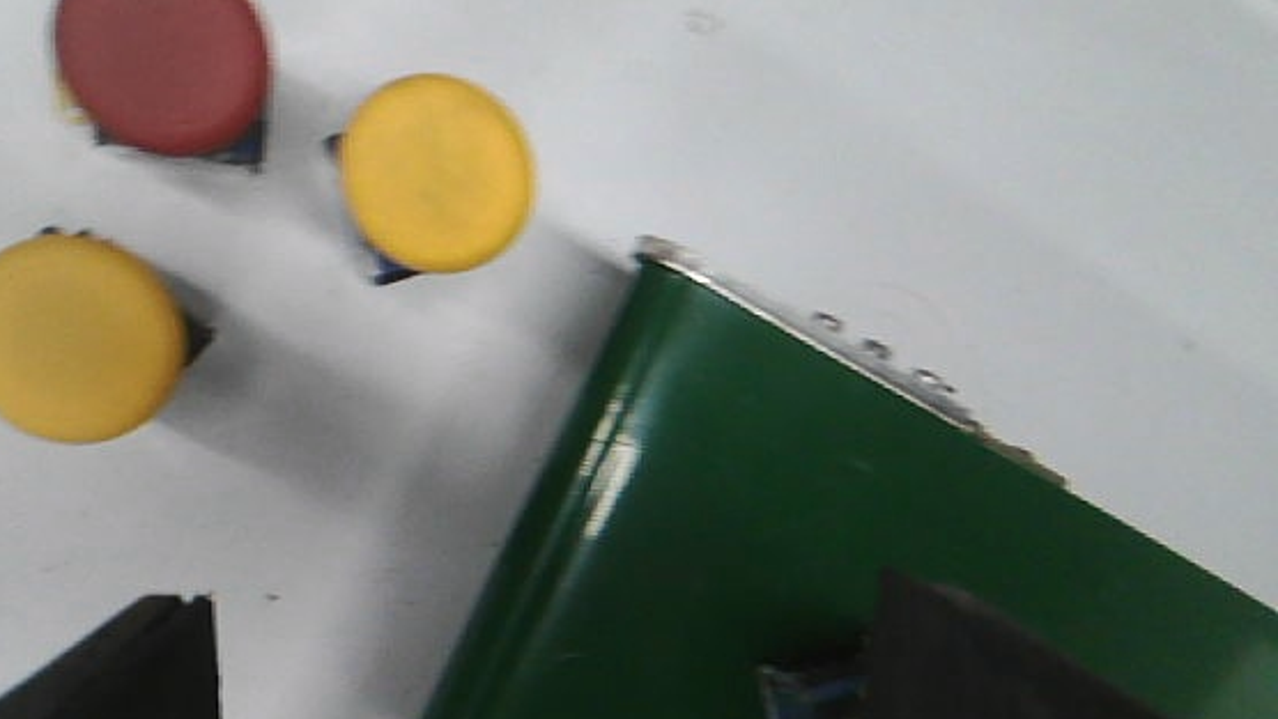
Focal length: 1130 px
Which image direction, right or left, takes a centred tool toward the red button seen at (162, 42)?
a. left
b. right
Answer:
a
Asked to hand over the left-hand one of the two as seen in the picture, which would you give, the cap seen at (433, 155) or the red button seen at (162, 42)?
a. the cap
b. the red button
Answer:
b
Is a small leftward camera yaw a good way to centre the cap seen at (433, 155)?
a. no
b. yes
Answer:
b
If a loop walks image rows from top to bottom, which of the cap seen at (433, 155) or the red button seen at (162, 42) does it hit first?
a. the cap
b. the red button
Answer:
b
